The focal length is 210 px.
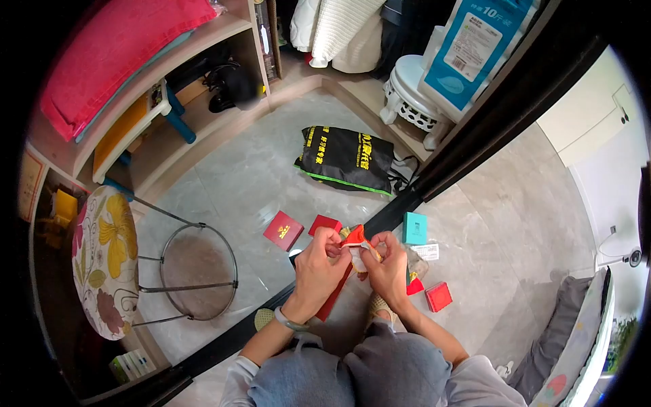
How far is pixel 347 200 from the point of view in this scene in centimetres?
69.7

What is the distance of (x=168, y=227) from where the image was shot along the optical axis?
600 mm

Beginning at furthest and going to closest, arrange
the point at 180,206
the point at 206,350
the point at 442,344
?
the point at 180,206 > the point at 206,350 > the point at 442,344

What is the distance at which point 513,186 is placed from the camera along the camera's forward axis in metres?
0.786

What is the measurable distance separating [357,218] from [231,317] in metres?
0.540

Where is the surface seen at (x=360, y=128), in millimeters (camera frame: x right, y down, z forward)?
(93, -347, 790)

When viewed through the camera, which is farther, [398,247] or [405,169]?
[405,169]

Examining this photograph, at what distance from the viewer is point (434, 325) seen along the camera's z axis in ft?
1.009

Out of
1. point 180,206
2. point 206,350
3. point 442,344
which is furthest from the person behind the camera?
point 180,206

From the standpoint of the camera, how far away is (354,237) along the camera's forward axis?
0.359 m

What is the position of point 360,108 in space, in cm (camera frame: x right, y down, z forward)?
(9.3, -41.9, 74.8)

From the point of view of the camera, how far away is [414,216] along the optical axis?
0.662 metres

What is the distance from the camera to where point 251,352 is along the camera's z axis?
287mm

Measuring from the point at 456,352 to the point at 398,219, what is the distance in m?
0.472

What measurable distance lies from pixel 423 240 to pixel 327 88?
76.8 cm

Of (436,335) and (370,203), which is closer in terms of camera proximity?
(436,335)

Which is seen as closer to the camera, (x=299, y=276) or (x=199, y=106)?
(x=299, y=276)

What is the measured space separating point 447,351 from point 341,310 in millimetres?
366

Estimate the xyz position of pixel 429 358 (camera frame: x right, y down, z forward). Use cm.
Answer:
(11.2, 17.4, 19.0)

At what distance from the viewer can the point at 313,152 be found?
58.6 centimetres

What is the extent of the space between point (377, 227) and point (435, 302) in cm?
32.3

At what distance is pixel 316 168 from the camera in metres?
0.593

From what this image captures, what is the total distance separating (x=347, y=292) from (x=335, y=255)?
1.029ft
